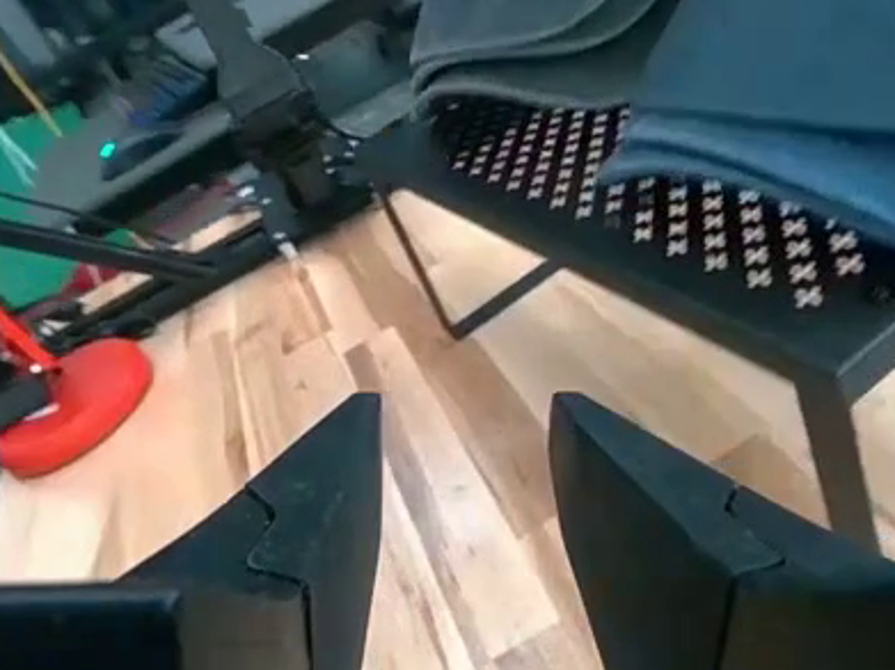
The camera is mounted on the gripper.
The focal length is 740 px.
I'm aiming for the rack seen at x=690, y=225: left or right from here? right
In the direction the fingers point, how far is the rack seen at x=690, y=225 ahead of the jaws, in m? 0.140 m
